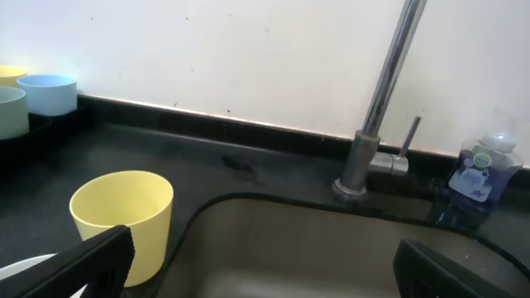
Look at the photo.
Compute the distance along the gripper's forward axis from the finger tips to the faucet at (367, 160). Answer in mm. 275 millimeters.
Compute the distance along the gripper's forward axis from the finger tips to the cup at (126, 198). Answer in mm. 138 millimeters.
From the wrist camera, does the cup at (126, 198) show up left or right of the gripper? Left!
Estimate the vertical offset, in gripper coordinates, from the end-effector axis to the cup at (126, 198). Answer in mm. The gripper should go 88 millimeters down.
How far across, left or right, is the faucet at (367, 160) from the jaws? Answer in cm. 14.5 centimeters to the right or so.
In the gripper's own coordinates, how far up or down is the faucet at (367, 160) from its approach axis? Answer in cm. Move the gripper 12.1 centimeters down.
